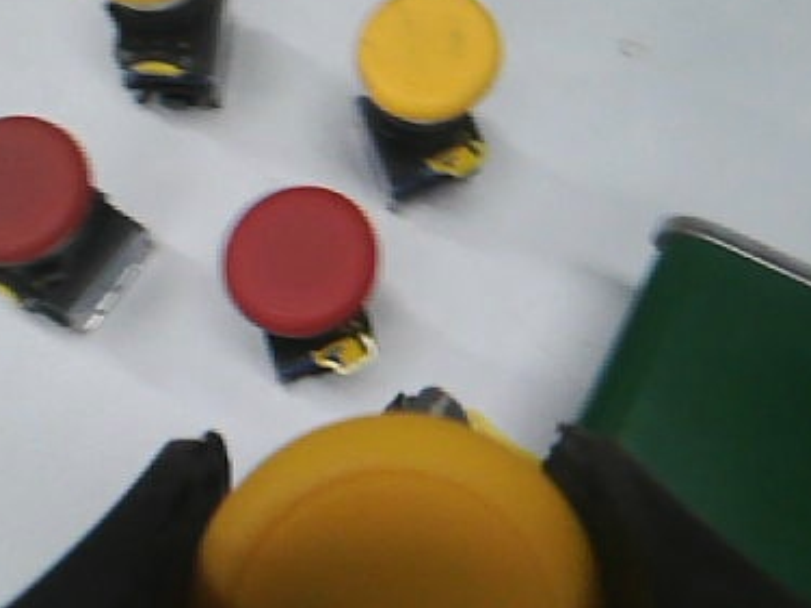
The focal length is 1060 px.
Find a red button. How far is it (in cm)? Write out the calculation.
Pixel: (14, 184)
Edges: (12, 117), (12, 262)
Size in the image = 262 - 117 = 145 px
Actual size ≈ 3.7 cm
Distance = focal length * actual size / size in the image = 1060 * 3.7 / 145 = 27.0 cm
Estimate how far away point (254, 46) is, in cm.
35.3
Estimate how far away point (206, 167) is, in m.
0.340
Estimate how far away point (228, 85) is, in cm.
34.9
